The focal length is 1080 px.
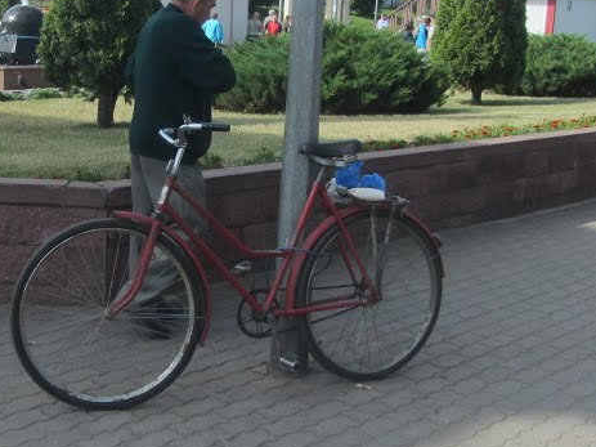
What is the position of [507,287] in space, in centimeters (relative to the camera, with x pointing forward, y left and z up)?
(708, -135, -41)

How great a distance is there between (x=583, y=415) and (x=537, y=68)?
14.6 m

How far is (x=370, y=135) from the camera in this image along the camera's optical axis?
9898 millimetres

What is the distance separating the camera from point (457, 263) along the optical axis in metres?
7.65

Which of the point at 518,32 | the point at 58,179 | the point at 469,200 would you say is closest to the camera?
the point at 58,179

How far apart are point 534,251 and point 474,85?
910cm

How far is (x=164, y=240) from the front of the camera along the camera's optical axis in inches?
175

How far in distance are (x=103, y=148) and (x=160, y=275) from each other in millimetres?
4117

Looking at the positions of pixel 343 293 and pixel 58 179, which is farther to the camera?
pixel 58 179

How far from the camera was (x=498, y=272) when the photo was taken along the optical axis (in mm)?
7471

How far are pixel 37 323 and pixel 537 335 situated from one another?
293 centimetres

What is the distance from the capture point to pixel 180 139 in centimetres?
464

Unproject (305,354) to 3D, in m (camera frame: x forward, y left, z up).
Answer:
(4.98, -0.03, -0.60)

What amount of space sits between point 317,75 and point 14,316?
1785mm

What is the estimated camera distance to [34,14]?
2367cm

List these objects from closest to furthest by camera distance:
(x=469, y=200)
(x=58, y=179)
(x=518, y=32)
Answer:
(x=58, y=179) → (x=469, y=200) → (x=518, y=32)

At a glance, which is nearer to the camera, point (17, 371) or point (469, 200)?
point (17, 371)

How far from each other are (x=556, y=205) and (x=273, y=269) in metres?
5.87

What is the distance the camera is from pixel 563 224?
30.9 ft

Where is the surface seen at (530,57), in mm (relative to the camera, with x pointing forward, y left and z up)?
(19229, -4106, 2940)

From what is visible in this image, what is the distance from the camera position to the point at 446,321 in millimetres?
6235

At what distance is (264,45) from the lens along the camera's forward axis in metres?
13.5

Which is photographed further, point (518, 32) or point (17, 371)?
point (518, 32)
